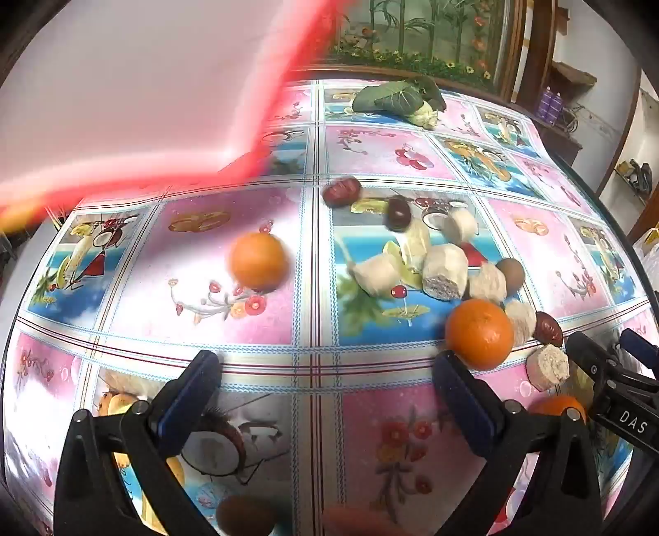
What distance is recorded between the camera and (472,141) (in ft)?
0.94

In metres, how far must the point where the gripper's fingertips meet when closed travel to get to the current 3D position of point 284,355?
0.03

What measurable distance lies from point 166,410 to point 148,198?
217 millimetres

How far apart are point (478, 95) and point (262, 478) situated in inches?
56.64

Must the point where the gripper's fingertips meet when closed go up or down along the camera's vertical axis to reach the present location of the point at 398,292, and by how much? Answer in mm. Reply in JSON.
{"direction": "up", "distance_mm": 27}

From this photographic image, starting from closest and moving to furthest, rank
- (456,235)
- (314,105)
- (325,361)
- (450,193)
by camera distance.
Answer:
(325,361) → (456,235) → (450,193) → (314,105)

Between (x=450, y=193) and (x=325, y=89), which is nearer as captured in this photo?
(x=450, y=193)

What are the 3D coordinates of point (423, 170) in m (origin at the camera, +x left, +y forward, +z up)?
(-0.092, 0.215, 0.104)

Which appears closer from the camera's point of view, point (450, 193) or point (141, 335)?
point (141, 335)

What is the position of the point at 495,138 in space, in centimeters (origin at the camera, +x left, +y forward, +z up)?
(-29.0, 31.7, 24.1)

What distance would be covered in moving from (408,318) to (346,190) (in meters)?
0.09

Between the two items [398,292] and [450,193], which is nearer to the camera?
[398,292]

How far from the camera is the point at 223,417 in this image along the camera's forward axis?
0.10m

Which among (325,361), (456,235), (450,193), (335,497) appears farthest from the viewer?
(450,193)

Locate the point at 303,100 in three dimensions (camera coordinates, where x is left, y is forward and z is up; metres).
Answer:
(0.037, 0.336, 0.288)

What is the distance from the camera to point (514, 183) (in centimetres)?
22.3

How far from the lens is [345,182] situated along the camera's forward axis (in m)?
0.17

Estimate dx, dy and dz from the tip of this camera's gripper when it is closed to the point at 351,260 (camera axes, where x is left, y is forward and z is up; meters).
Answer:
(-0.015, 0.017, 0.045)

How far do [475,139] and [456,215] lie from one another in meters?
0.26

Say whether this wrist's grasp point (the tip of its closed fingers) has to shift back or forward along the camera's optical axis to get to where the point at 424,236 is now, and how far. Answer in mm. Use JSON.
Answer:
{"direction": "forward", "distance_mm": 30}

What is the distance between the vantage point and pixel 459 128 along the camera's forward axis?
12.47 inches

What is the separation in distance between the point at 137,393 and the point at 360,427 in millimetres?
114

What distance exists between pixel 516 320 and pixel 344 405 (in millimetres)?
97

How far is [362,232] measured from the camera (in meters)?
0.16

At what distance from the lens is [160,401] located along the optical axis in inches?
2.56

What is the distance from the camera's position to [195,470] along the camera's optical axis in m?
0.08

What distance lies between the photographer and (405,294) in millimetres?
135
